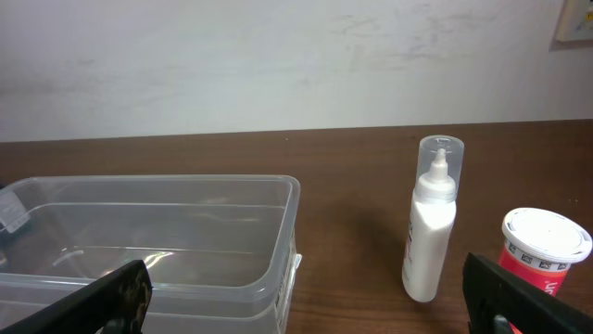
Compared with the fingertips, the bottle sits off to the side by 10.2 cm to the right.
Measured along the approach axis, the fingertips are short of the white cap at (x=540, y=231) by 8.2 cm.
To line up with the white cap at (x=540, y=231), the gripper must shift right.
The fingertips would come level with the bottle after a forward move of 11.5 cm.
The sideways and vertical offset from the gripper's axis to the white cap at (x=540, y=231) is 15.4 cm to the right and 4.3 cm down.
